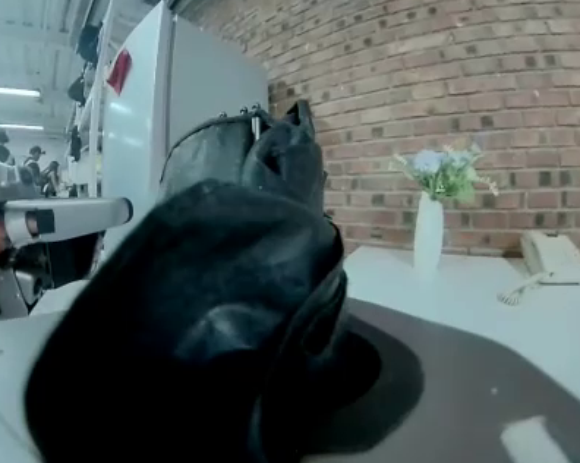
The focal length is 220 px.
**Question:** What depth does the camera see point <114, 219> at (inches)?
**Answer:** 5.4 inches, roughly.

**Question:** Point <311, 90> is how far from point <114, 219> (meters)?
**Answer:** About 0.932 meters apart.

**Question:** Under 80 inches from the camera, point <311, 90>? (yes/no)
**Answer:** yes

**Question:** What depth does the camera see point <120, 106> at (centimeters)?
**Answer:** The camera is 51.6 centimeters from point <120, 106>.

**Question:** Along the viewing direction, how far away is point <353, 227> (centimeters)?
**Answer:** Close to 85.9 centimeters.

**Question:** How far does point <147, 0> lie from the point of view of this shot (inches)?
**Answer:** About 36.8 inches from the camera.

